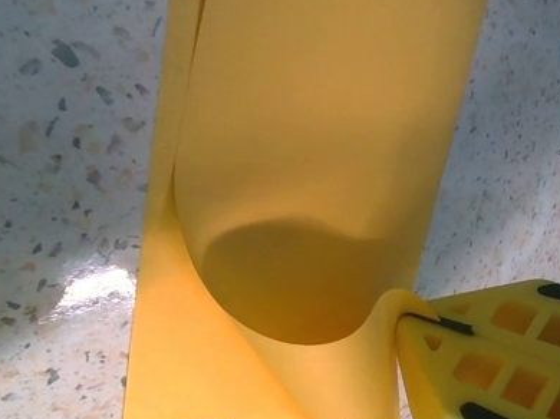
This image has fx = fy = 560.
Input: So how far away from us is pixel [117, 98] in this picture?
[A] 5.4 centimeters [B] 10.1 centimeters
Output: [B] 10.1 centimeters
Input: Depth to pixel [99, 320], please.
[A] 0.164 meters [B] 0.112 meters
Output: [B] 0.112 meters
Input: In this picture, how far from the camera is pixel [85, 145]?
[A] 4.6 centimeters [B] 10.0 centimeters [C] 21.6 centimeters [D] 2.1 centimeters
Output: [B] 10.0 centimeters
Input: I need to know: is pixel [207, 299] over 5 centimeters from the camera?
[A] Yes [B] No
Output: [A] Yes
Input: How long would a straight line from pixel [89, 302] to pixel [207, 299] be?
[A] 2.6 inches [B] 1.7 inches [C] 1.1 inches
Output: [C] 1.1 inches
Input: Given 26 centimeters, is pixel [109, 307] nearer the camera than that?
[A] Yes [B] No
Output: [A] Yes
